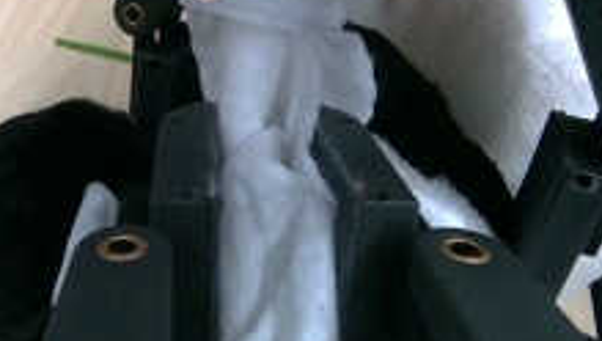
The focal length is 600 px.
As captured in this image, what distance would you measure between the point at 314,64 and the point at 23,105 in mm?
197

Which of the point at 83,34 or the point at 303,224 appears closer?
the point at 303,224

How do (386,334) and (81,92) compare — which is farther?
(81,92)

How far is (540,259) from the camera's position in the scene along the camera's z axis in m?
0.117

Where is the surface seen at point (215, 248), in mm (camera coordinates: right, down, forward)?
(-11, 10, 78)

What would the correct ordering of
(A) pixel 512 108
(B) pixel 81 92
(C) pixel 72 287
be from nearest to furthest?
(C) pixel 72 287, (A) pixel 512 108, (B) pixel 81 92

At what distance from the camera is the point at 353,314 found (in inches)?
3.16

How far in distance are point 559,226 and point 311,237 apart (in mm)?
53

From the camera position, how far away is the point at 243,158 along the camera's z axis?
88 millimetres

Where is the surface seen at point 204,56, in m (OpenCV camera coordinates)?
(-0.016, -0.019, 0.098)

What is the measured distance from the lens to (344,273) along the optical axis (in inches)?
3.14

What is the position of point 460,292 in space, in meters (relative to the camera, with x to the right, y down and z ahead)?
(0.016, 0.012, 0.067)

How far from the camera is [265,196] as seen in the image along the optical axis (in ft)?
0.275

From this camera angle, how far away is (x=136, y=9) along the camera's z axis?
11.9cm

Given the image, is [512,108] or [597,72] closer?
[597,72]

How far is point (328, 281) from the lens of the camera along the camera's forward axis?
0.082 meters

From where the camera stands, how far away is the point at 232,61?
0.094m

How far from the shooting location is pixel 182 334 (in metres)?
0.079

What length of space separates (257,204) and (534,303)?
0.035 meters

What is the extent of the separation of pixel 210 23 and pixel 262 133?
2.1 cm

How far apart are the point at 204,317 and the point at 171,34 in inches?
2.35

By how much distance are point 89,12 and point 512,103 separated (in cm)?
21.3

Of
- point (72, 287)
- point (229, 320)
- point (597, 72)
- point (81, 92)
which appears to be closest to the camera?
point (72, 287)
